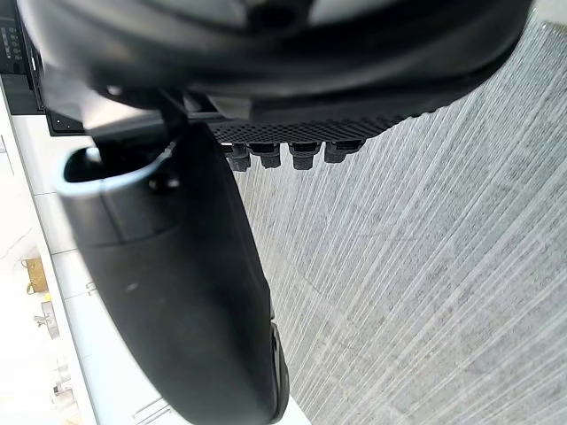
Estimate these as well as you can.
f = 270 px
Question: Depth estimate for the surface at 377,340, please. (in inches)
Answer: 33.5 inches.

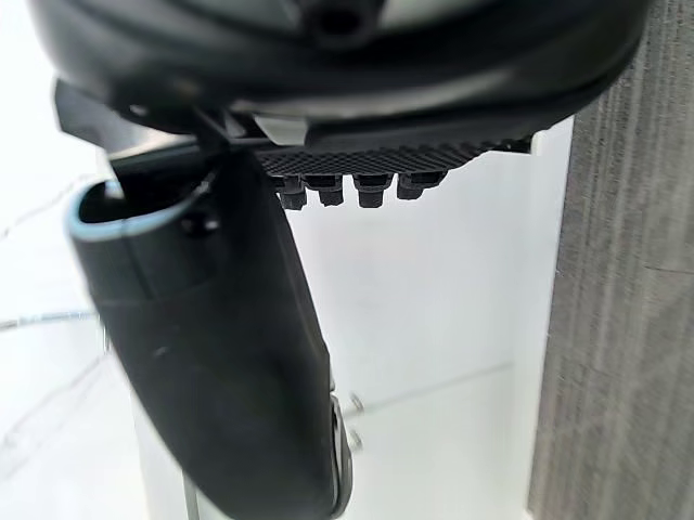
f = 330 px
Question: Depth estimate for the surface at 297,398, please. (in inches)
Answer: 2.6 inches.

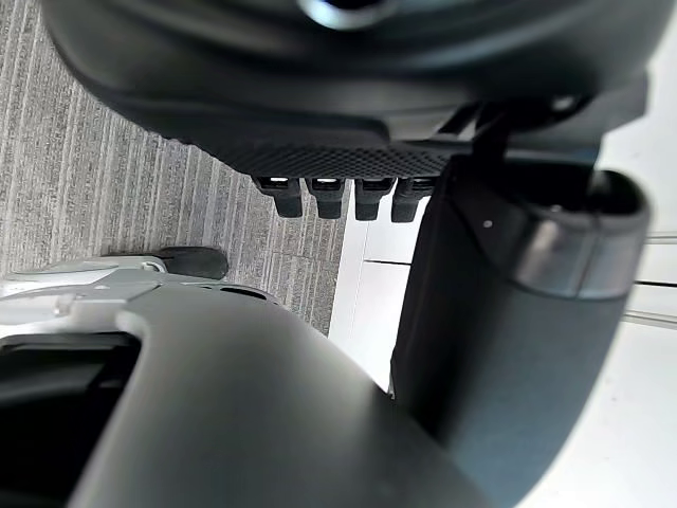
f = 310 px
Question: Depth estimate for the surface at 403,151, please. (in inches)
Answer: 2.9 inches.

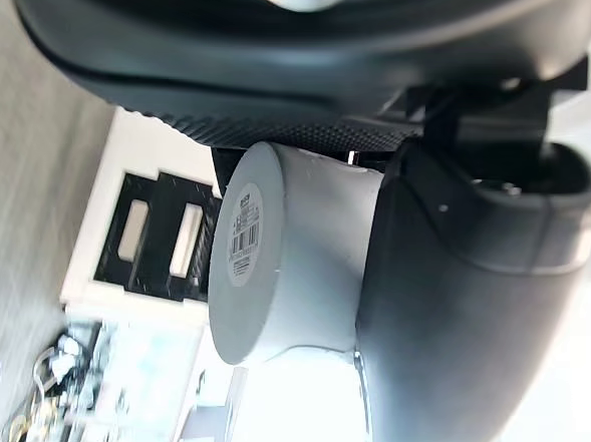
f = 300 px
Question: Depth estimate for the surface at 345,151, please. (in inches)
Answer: 3.7 inches.

